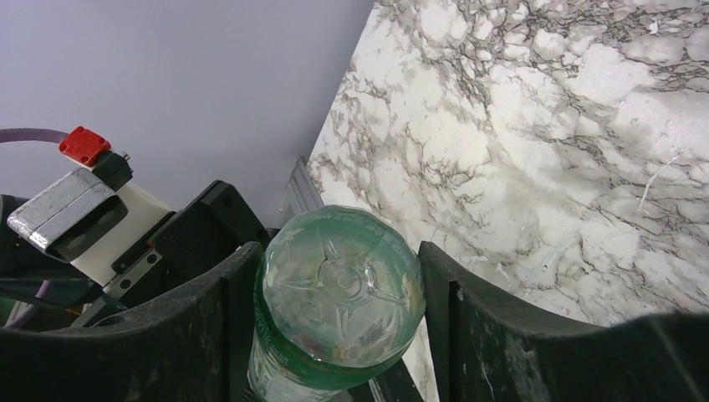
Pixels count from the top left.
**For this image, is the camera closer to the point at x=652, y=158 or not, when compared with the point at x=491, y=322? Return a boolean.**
false

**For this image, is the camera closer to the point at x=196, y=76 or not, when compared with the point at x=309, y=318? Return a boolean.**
false

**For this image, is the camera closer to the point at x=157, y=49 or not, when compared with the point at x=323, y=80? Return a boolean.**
true

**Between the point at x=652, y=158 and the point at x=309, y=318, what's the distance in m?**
0.272 m

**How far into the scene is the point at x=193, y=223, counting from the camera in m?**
0.236 m

